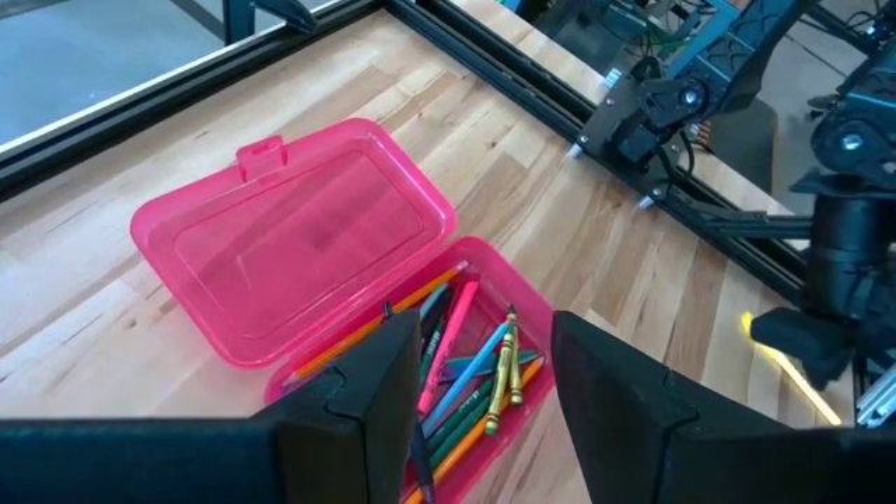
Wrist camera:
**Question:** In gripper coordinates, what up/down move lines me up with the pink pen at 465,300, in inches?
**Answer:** The up/down offset of the pink pen at 465,300 from the tool axis, in the gripper's frame, is 4.5 inches down.

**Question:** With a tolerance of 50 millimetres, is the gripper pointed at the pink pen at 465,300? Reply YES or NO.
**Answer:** NO

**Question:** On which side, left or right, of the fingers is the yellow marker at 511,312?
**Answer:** Right for the yellow marker at 511,312.

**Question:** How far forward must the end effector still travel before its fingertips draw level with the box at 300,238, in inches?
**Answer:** About 10.4 inches, forward only.

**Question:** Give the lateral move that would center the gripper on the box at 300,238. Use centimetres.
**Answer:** Approximately 13.7 centimetres to the left.

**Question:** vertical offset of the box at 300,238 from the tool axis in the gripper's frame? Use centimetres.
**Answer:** In the gripper frame, the vertical correction needed to align with the box at 300,238 is 6.1 centimetres down.

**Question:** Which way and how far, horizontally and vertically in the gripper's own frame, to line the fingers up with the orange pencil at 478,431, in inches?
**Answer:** The gripper should go 0.4 inches to the right and 7.1 inches down.

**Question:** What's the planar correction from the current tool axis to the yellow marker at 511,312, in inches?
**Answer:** To center the yellow marker at 511,312 on the tool axis, the gripper moves 1.6 inches to the right and 5.0 inches down.

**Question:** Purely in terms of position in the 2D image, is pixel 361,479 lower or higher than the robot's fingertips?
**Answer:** In the 2D image, pixel 361,479 appears lower than the robot's fingertips.

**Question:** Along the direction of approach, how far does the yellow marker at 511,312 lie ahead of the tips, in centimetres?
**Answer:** Looks like 25.8 centimetres.

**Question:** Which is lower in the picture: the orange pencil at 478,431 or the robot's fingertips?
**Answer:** In the picture, the orange pencil at 478,431 appears lower than the robot's fingertips.

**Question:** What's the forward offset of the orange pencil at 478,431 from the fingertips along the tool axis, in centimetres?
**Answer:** Approx. 17.2 centimetres.

